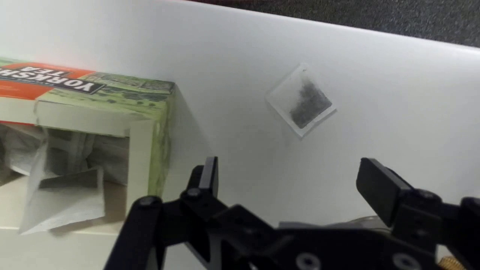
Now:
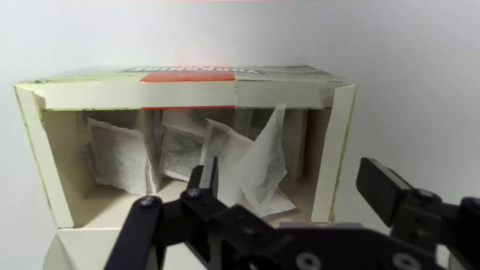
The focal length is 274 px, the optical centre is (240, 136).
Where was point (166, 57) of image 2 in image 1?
[25, 52]
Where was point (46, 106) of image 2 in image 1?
out of view
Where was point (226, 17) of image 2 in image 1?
[88, 23]
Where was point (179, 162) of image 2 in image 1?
[23, 159]
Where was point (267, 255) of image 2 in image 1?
on the gripper
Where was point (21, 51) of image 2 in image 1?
out of view
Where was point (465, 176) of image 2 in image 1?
[317, 198]
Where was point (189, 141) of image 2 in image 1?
[30, 141]
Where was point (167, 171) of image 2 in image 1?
[12, 166]
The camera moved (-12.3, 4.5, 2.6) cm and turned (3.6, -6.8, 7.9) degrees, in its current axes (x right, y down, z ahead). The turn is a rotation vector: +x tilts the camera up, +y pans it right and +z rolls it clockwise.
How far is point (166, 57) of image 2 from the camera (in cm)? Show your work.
Same point in image 1: (25, 52)
Lens distortion: small
Corrected for the turn = (25, 52) rotated by (-3.6, 6.8, -7.9) degrees = (68, 102)
Parallax in x = 68 − 166 = -98 px
Pixels from centre = 68 − 240 = -172 px
Depth = (focal length × move right − pixels from centre × move ahead) ÷ parallax = (274 × (-12.3) − (-172) × 2.6) ÷ (-98) = (-3370.2 − (-447.2)) ÷ (-98) = -2923 ÷ (-98) = 29.8 cm
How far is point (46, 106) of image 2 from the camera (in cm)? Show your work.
Same point in image 1: out of view, so can't triangulate
Estimated depth ≈ 19.5 cm
